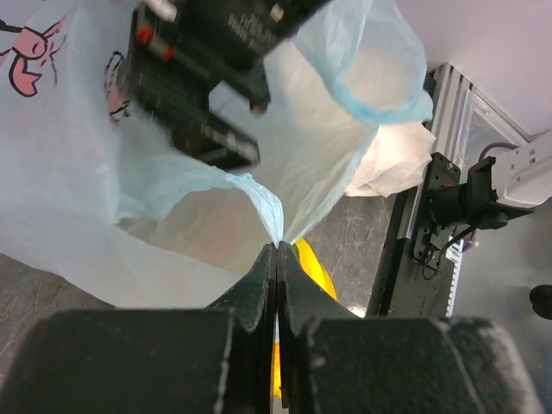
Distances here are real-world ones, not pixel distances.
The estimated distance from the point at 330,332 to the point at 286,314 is 2 inches.
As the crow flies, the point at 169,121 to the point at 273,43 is 3 inches.
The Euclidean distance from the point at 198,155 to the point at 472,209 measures 16 inches.
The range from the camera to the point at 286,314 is 3 inches.
